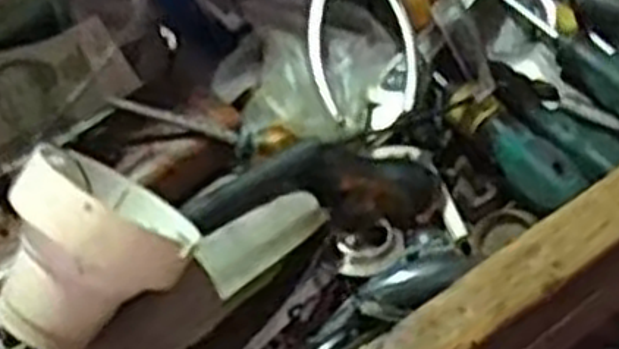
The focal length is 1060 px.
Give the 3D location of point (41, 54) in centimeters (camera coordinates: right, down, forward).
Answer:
(-11.7, -5.3, 46.2)

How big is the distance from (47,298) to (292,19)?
17.7cm

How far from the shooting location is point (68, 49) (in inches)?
18.33

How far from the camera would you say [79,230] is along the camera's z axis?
326mm

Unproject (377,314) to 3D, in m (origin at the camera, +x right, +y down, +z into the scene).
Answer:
(0.026, 0.054, 0.410)

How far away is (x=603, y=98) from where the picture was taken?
1.493ft

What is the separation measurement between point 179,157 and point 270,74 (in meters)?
0.060

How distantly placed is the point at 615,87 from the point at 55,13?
0.808ft

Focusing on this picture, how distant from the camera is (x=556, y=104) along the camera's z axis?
46.2 cm

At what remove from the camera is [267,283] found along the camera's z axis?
400 millimetres

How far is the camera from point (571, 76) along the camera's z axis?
46.7 cm

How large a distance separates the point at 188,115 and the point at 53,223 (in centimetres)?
10.1

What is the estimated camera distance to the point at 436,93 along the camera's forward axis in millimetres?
472

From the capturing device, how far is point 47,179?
334 millimetres

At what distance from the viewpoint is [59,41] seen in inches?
18.34

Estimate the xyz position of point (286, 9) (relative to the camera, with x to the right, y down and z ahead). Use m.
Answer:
(-0.010, -0.073, 0.461)

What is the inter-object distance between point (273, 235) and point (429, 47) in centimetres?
13.0

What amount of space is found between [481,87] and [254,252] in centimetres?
12.4
